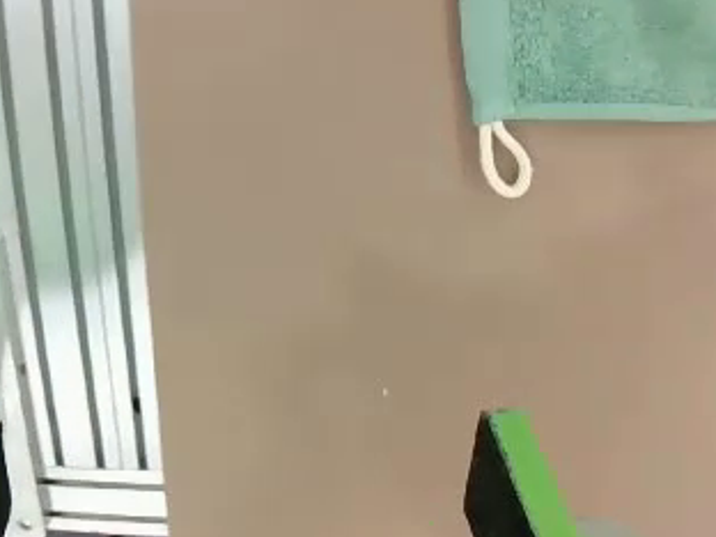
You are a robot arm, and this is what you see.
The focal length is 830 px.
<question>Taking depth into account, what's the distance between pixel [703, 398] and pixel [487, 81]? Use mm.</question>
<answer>188 millimeters</answer>
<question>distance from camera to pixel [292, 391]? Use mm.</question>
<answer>367 millimeters</answer>
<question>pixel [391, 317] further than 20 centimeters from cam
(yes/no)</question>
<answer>yes</answer>
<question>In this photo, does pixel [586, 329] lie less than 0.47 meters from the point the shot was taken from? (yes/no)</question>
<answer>yes</answer>
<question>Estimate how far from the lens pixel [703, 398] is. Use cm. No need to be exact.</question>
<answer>38 centimeters</answer>
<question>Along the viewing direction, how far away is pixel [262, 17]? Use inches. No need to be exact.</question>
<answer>12 inches</answer>
